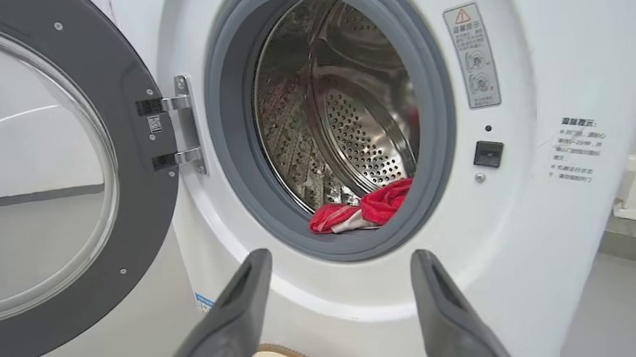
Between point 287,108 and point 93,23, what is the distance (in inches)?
14.58

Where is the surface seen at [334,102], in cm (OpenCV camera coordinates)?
(3.7, -16.1, 76.1)

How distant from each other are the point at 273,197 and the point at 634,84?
1.393ft

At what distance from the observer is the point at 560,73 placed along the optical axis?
24.4 centimetres

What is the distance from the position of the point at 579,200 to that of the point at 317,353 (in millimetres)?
402

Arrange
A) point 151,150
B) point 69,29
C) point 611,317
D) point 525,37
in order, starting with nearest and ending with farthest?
point 525,37
point 69,29
point 151,150
point 611,317

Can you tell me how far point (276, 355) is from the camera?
510 mm

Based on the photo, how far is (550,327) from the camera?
0.988ft

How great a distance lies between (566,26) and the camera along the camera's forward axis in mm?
233

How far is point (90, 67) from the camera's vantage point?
40.3 cm

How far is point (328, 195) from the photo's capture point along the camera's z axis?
738mm

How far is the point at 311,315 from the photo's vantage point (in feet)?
1.592

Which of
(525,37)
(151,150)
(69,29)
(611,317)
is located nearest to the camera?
(525,37)

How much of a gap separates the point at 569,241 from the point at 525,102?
118 mm

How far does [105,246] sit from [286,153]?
1.202 feet

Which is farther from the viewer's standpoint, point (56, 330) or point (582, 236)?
point (56, 330)

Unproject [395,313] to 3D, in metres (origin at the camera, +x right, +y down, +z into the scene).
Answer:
(0.093, 0.162, 0.407)

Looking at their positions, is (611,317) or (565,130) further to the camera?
(611,317)

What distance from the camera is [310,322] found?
491 millimetres

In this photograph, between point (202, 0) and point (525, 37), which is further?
point (202, 0)

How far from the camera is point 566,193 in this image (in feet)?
0.867

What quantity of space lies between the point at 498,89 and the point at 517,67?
22 millimetres

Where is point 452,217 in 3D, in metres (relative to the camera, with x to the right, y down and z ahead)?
(0.134, 0.039, 0.344)
